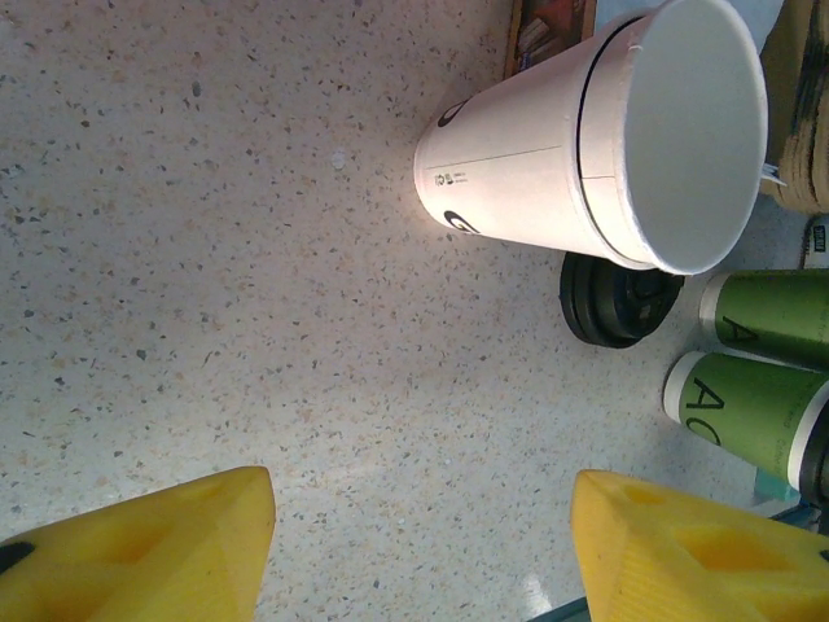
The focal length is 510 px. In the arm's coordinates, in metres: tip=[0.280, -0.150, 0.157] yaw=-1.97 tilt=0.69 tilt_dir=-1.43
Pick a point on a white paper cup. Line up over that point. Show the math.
White paper cup: at (619, 152)
Going straight down, the gripper lands at: (222, 352)
Error right in the image ≈ 0.081 m
Error up in the image ≈ 0.071 m
Image right, in the arm's axes = (cos(yaw), sin(yaw)) = (cos(-1.97), sin(-1.97)) = (-0.389, -0.921)
Image up, in the arm's axes = (-sin(yaw), cos(yaw)) = (0.921, -0.389)
Move = error right * image right + error up * image up = 0.081 * (-0.389, -0.921) + 0.071 * (0.921, -0.389) = (0.034, -0.102) m
Goal = tip + move = (0.280, -0.150) + (0.034, -0.102) = (0.314, -0.252) m
Distance to move = sqrt(0.034^2 + (-0.102)^2) = 0.108 m
Lined up before the move (within 0.02 m)? 0.108 >= 0.02, so no
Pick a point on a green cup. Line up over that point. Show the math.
Green cup: at (764, 411)
Going straight down, the gripper lands at: (222, 352)
Error right in the image ≈ 0.328 m
Error up in the image ≈ -0.068 m
Image right, in the arm's axes = (cos(yaw), sin(yaw)) = (cos(-1.97), sin(-1.97)) = (-0.389, -0.921)
Image up, in the arm's axes = (-sin(yaw), cos(yaw)) = (0.921, -0.389)
Move = error right * image right + error up * image up = 0.328 * (-0.389, -0.921) + (-0.068) * (0.921, -0.389) = (-0.190, -0.276) m
Goal = tip + move = (0.280, -0.150) + (-0.190, -0.276) = (0.090, -0.426) m
Distance to move = sqrt((-0.190)^2 + (-0.276)^2) = 0.335 m
Lined up before the move (within 0.02 m)? 0.335 >= 0.02, so no
